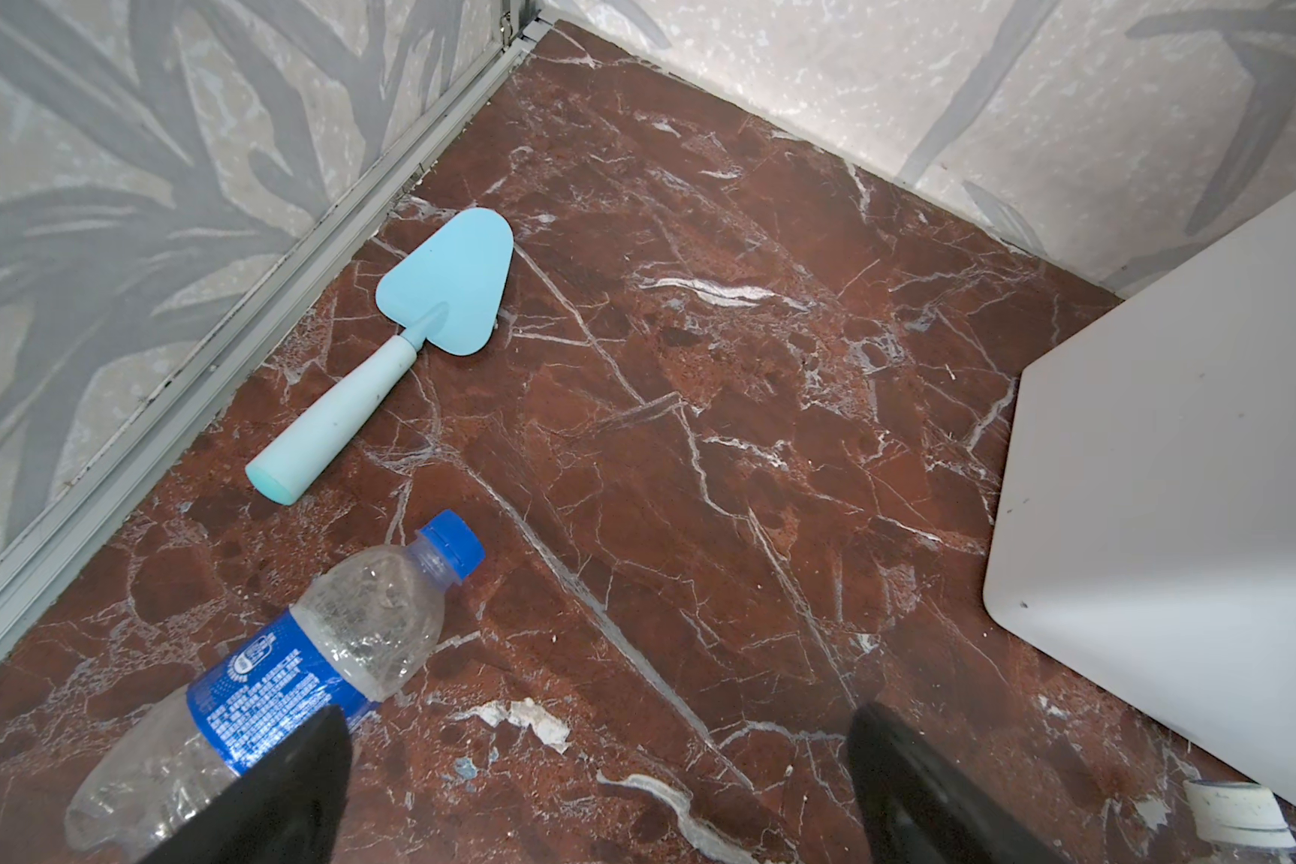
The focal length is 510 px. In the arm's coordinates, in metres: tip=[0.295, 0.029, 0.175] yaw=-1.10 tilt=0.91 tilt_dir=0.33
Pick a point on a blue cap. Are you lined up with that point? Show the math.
Blue cap: pixel (450, 536)
Spot straight below the gripper: (534, 716)
Offset right in the picture ≈ -0.044 m
Offset up in the picture ≈ 0.070 m
Picture right, in the arm's axes = (cos(yaw), sin(yaw)) = (cos(-1.10), sin(-1.10)) = (0.454, -0.891)
Picture up, in the arm's axes = (-sin(yaw), cos(yaw)) = (0.891, 0.454)
Move = offset right × picture right + offset up × picture up = -0.044 × (0.454, -0.891) + 0.070 × (0.891, 0.454) = (0.042, 0.071) m
Goal = tip + move = (0.295, 0.029) + (0.042, 0.071) = (0.337, 0.100) m
Distance to move = √(0.042² + 0.071²) = 0.082 m
Lined up (within 0.02 m)? 0.082 ≥ 0.02, so no
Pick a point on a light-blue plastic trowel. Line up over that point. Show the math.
Light-blue plastic trowel: pixel (440, 292)
Spot straight below the gripper: (534, 716)
Offset right in the picture ≈ -0.067 m
Offset up in the picture ≈ 0.216 m
Picture right, in the arm's axes = (cos(yaw), sin(yaw)) = (cos(-1.10), sin(-1.10)) = (0.454, -0.891)
Picture up, in the arm's axes = (-sin(yaw), cos(yaw)) = (0.891, 0.454)
Move = offset right × picture right + offset up × picture up = -0.067 × (0.454, -0.891) + 0.216 × (0.891, 0.454) = (0.162, 0.158) m
Goal = tip + move = (0.295, 0.029) + (0.162, 0.158) = (0.457, 0.187) m
Distance to move = √(0.162² + 0.158²) = 0.226 m
Lined up already (within 0.02 m)? 0.226 ≥ 0.02, so no
